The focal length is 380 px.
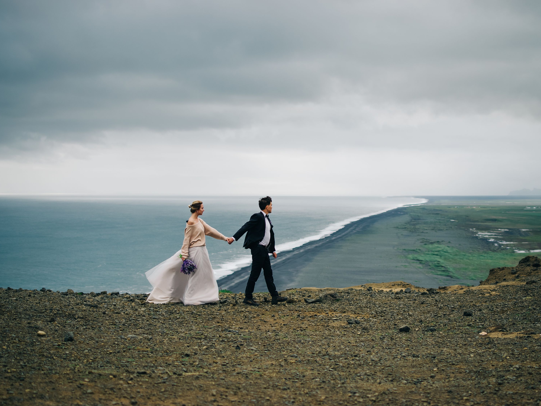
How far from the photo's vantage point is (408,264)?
1094 inches

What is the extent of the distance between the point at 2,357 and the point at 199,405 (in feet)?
9.93

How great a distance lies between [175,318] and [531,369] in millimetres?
6484

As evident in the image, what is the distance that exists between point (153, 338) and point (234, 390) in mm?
2756

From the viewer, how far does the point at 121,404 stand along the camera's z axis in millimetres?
4149

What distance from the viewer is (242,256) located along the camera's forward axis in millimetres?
35700

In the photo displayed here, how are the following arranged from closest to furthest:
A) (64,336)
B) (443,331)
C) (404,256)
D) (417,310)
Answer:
1. (64,336)
2. (443,331)
3. (417,310)
4. (404,256)

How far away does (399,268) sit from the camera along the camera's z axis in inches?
1026

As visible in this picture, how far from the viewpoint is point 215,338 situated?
7.13m

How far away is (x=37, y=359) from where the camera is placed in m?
5.31

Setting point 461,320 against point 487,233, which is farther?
point 487,233

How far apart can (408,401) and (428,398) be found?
0.91 ft

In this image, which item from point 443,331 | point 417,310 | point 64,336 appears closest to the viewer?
point 64,336

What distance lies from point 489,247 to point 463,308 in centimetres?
3071

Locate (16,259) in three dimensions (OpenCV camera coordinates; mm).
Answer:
(-26605, 5940, 39858)

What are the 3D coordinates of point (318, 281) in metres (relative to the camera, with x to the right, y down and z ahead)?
(2.80, 4.61, 22.42)

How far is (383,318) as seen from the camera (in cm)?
929

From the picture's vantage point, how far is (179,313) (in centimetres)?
877

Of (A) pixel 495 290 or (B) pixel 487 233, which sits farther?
(B) pixel 487 233

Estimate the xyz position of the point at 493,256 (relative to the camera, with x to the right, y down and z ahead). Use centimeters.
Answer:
(1831, 436, 3140)

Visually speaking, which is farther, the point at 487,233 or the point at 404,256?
the point at 487,233

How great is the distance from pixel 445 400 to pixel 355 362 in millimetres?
1751

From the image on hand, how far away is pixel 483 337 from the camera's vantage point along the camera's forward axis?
7334 millimetres
